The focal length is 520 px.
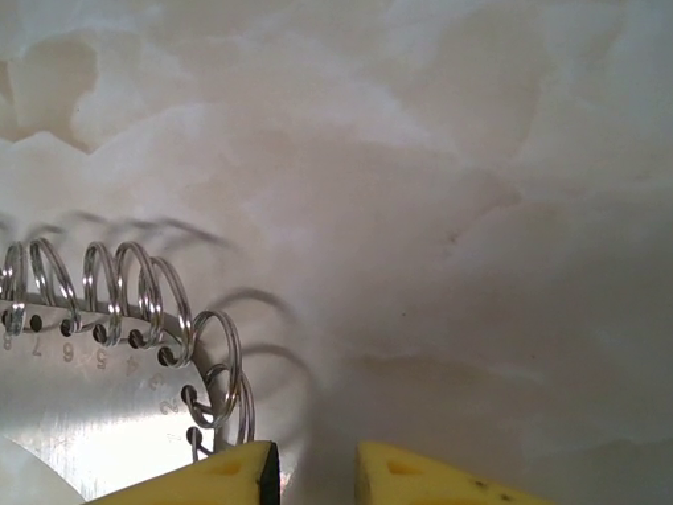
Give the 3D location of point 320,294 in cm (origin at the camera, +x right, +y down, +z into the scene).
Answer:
(-0.3, 0.8, 9.8)

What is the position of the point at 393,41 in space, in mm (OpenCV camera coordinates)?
(10, -38, 96)

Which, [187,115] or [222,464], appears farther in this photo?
[187,115]

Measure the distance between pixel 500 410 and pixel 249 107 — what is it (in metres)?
0.074

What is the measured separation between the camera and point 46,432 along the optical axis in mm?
120

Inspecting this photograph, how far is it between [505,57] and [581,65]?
0.039 feet

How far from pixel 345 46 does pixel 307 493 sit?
85 millimetres

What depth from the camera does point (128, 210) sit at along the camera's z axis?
0.115m

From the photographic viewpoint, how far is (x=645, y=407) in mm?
80

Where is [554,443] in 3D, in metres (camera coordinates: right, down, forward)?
(0.035, 0.031, 0.084)

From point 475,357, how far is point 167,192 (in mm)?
71

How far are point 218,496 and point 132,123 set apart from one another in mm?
83

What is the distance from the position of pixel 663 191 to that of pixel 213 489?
79 millimetres

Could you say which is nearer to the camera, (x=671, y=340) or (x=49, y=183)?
(x=671, y=340)

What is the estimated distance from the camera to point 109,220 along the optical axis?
117 mm

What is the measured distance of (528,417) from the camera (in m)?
0.085

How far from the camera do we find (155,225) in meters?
0.112

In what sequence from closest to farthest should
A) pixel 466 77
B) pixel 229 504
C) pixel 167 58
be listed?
pixel 229 504
pixel 466 77
pixel 167 58

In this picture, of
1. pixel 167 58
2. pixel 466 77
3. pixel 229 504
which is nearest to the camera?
pixel 229 504

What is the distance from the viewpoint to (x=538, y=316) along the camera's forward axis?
0.280ft

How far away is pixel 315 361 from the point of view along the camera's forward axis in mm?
98

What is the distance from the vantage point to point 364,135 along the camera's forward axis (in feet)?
0.319

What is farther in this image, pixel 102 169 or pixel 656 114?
pixel 102 169
